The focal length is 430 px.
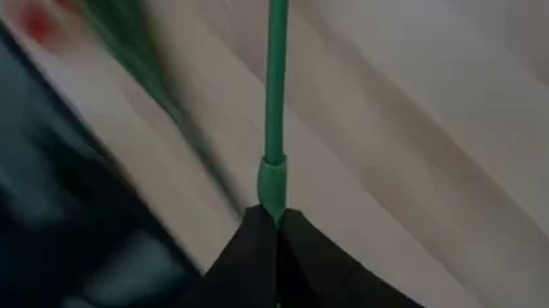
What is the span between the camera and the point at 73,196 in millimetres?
366

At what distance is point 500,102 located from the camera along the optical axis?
196 mm

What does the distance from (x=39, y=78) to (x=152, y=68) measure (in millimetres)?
158

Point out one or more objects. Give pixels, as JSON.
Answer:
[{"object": "stem", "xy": [274, 69]}]

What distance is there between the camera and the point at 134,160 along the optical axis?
1.113 feet

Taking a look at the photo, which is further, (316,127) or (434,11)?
(316,127)

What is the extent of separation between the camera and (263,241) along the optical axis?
0.08m

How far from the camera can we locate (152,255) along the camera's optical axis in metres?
0.35

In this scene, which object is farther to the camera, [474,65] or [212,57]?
[212,57]

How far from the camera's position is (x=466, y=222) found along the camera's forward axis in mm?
218

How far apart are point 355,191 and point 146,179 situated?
174 mm

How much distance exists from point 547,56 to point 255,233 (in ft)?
0.52

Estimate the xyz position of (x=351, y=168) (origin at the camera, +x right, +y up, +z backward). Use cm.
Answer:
(4.1, -0.8, -24.2)

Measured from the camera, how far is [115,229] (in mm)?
360

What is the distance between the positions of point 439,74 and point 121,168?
256mm

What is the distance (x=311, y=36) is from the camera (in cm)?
23.2

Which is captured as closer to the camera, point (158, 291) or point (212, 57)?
point (212, 57)

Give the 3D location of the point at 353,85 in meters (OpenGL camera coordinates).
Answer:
(0.040, 0.036, -0.228)
